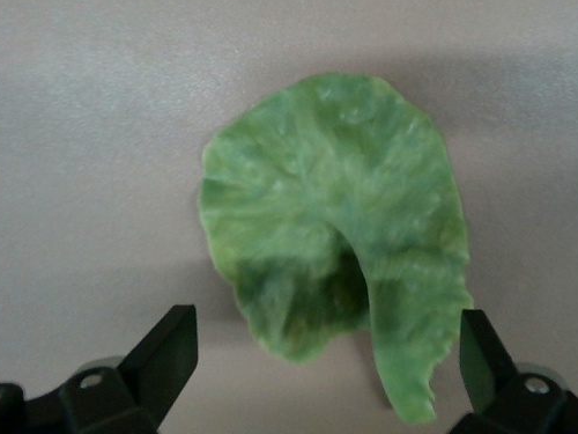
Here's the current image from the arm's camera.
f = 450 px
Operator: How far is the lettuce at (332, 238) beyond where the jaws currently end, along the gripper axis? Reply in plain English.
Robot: Along the gripper's pointing direction, the lettuce at (332, 238) lies ahead of the fingertips by 2.3 cm.
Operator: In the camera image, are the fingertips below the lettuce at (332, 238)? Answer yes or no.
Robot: Yes.
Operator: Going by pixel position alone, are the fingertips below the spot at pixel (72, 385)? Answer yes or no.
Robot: No.
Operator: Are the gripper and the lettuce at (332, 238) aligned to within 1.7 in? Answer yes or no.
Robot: Yes
